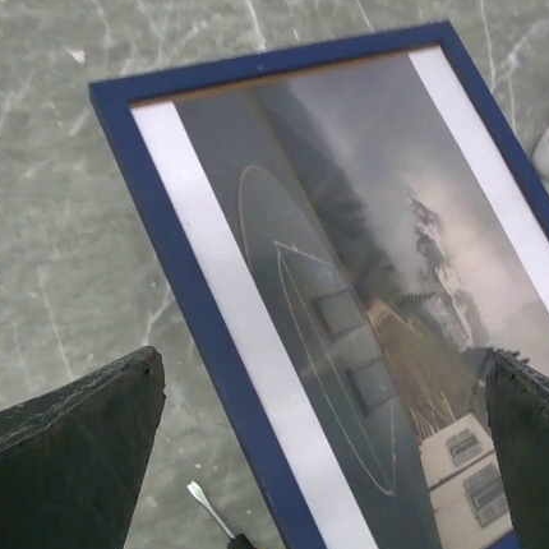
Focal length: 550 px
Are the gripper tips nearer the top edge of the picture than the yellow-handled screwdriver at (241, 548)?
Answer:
Yes.
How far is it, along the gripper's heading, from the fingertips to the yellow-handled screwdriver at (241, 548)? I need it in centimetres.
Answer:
Looks like 1.1 centimetres.
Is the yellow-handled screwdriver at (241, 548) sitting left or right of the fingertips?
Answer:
The answer is left.
